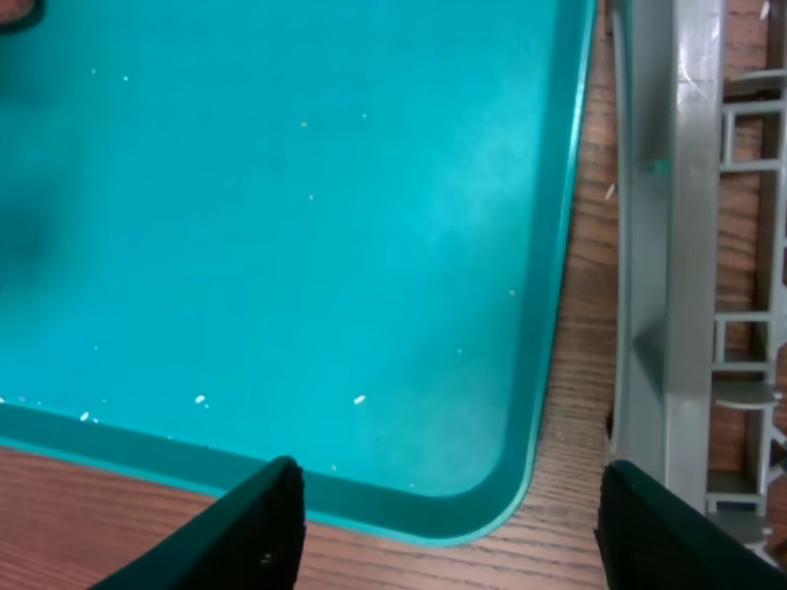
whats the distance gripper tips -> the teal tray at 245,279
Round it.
18 centimetres
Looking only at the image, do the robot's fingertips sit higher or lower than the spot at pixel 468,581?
higher
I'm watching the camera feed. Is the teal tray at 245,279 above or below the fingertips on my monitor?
above
